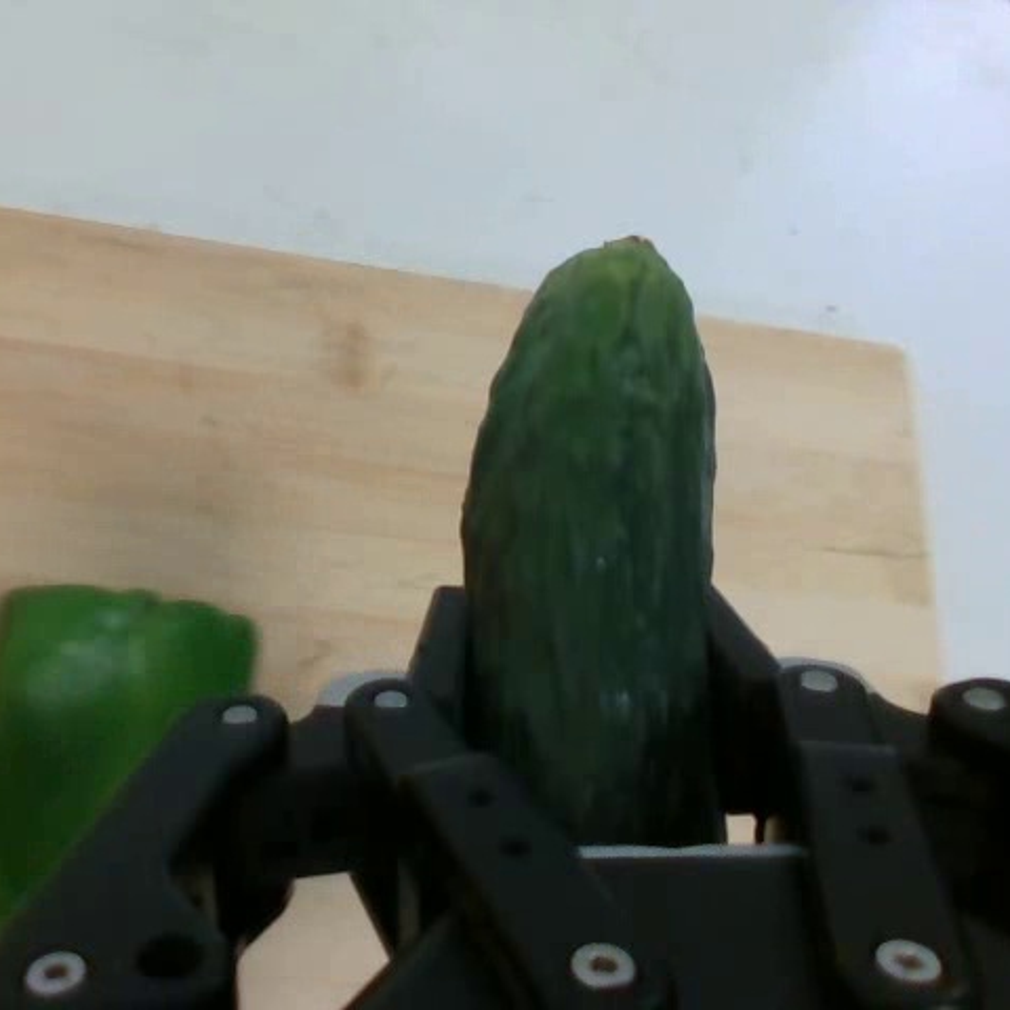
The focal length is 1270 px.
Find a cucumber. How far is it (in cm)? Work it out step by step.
Pixel: (590, 489)
Opposite edges: (464, 545), (710, 540)
Span in the image = √((710 − 464)² + (545 − 540)²) = 246 px
Physical span ≈ 3.2 cm
Distance = focal length × physical span ÷ span in the image = 1270 × 3.2 ÷ 246 = 16.5 cm
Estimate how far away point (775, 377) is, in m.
0.41
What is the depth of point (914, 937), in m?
0.10
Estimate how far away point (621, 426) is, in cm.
15.9
